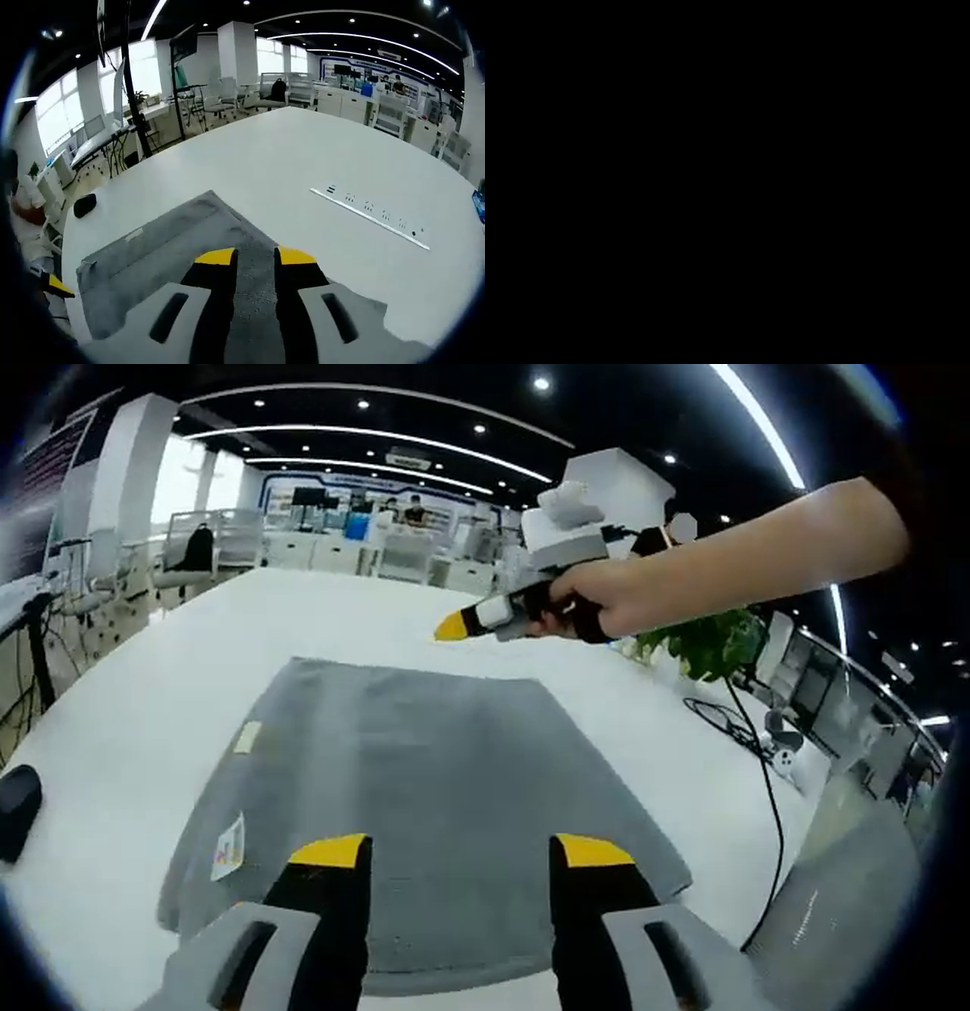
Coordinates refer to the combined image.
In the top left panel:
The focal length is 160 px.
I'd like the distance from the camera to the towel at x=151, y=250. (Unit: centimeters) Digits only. 19.3
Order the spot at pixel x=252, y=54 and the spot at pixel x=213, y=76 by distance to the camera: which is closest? spot at pixel x=252, y=54
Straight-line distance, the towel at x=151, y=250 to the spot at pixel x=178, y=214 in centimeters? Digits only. 8.3
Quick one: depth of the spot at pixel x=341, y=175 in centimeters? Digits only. 31.4
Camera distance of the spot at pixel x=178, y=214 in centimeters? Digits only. 25.6
